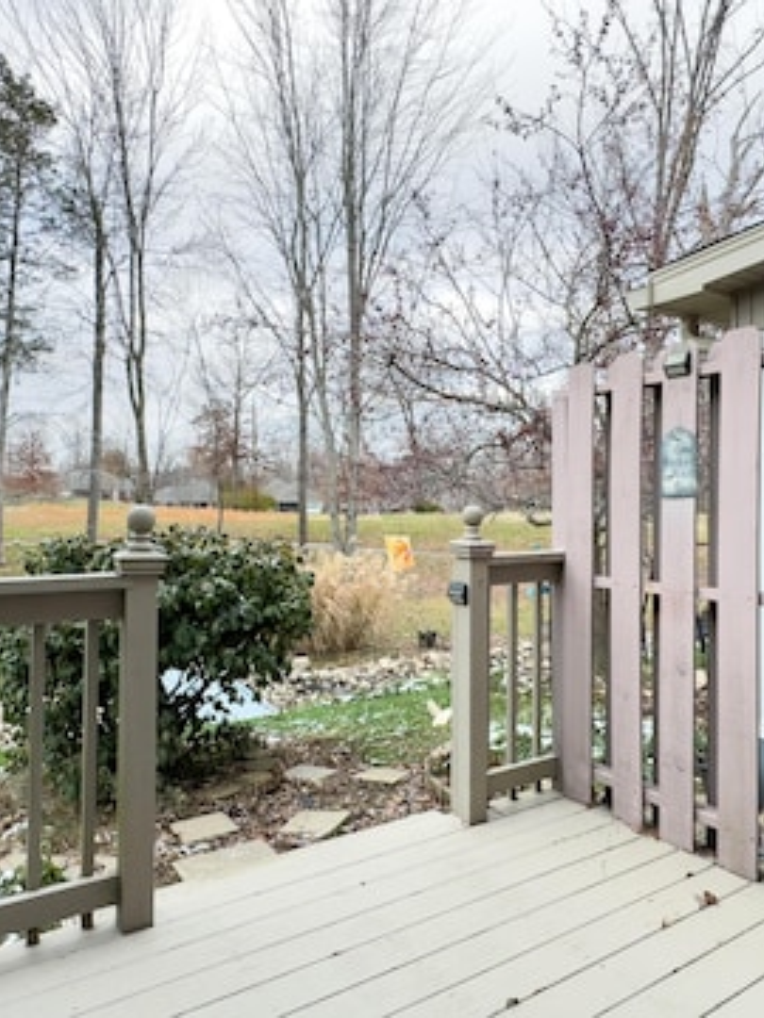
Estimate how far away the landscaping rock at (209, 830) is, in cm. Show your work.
Endpoints: (173, 835), (235, 821)
True span ≈ 27.0 cm
Apparent span = sqrt((235 - 173)^2 + (835 - 821)^2) = 64 px
Focal length ≈ 780 px
Distance = focal length * true span / apparent span = 780 * 27.0 / 64 = 329.1 cm
